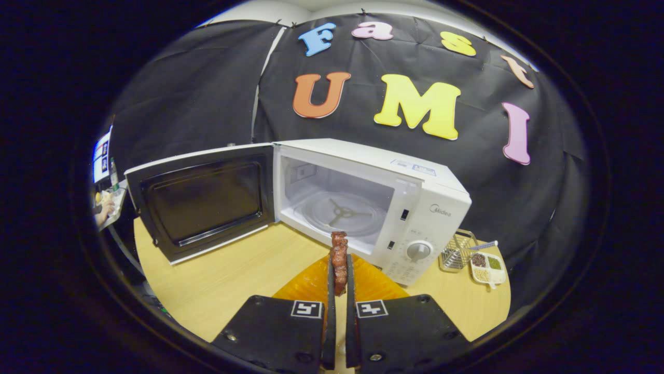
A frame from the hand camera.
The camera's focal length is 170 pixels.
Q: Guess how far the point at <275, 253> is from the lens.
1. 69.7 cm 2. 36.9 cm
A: 2.
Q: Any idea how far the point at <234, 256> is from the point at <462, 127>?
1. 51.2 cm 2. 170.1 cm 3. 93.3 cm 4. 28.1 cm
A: 3.
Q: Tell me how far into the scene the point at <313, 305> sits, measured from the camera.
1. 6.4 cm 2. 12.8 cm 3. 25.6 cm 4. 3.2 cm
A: 1.
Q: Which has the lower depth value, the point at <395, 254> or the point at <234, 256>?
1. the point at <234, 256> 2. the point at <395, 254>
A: 2.
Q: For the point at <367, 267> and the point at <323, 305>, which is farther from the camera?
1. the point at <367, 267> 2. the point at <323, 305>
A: 1.
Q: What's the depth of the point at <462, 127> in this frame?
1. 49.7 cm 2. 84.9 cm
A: 1.
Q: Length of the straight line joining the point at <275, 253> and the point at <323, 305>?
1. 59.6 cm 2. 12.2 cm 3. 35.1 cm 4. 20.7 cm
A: 3.
